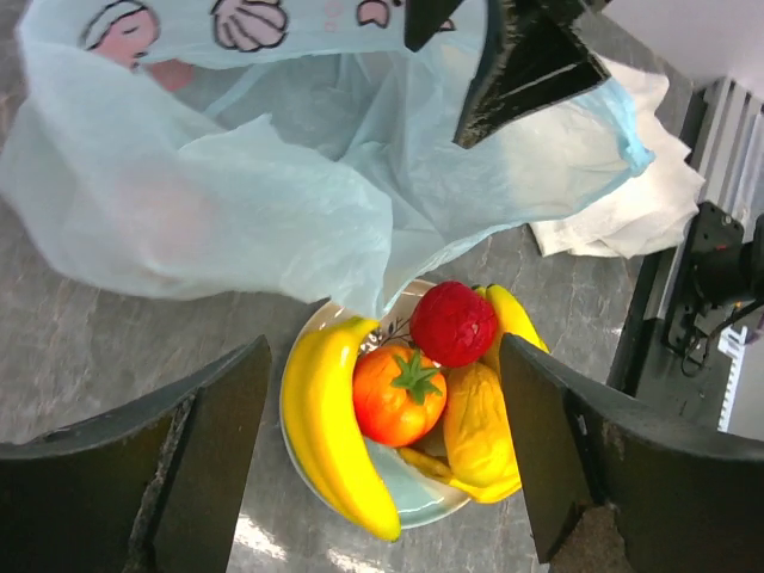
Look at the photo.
Query: If a robot mixed up left and right and fetched what it thought was the right one of the yellow fruit at [319, 417] and the red fruit at [455, 322] in this image, which would it bring, the red fruit at [455, 322] or the yellow fruit at [319, 417]?
[A] the red fruit
[B] the yellow fruit
Result: B
Query: If this photo were rotated a quarter turn counterclockwise, would the red fruit at [455, 322] end up below or above the yellow fruit at [319, 417]?
[A] below
[B] above
Result: B
